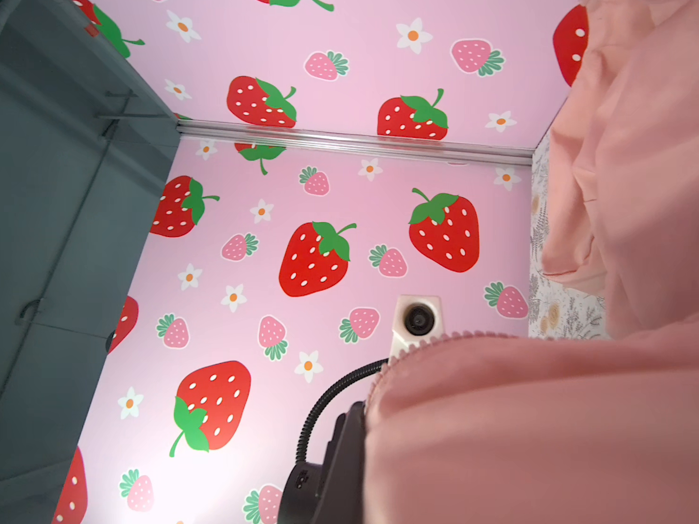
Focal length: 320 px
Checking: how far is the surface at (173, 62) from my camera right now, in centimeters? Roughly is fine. 72 centimeters.
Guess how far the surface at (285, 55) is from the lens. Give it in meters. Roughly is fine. 0.63 meters.
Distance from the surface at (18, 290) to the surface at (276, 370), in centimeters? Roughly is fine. 275 centimeters.
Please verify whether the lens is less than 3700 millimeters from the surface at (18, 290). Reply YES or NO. YES.
